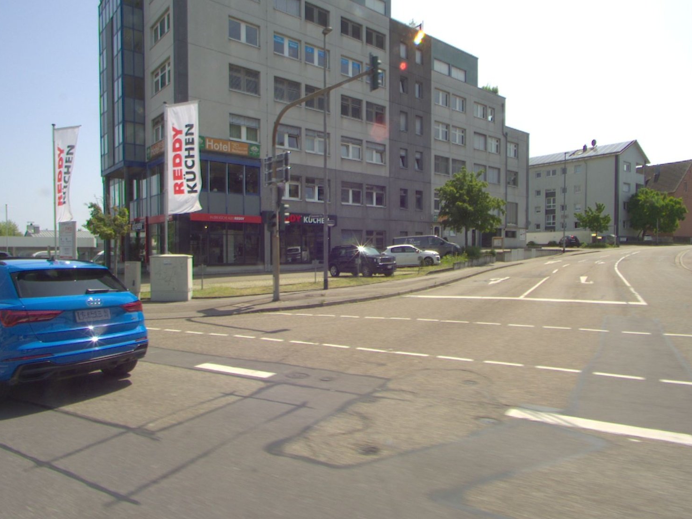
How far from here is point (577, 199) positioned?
72458 millimetres

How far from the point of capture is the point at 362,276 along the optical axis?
2531cm

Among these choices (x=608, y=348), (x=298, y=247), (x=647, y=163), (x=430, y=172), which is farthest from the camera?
(x=647, y=163)

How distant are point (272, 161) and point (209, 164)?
1423 centimetres

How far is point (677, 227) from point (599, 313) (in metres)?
71.9

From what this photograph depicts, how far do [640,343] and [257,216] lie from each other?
25203mm

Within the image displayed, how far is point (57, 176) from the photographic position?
20.0m

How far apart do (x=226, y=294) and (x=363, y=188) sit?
71.4 feet

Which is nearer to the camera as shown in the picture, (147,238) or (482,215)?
(147,238)

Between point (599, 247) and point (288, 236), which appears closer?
point (288, 236)

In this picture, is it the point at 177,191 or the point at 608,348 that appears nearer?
the point at 608,348

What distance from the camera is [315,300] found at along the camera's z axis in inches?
607

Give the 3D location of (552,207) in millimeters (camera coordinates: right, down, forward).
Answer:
(33331, -8149, 75966)

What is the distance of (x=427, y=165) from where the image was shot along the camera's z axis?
1661 inches

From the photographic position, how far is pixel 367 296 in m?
16.7

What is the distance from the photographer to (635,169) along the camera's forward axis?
235ft

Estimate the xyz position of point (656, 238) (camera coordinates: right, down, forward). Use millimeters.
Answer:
(53147, -3562, 81194)

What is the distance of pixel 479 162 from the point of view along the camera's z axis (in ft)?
156

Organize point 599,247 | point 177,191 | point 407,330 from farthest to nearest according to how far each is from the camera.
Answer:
1. point 599,247
2. point 177,191
3. point 407,330

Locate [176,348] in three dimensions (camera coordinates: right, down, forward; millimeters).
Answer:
(-3068, 1550, 8276)

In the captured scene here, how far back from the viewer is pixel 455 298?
16496 mm

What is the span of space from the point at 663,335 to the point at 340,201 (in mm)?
27727

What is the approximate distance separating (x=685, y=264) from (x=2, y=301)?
3942cm
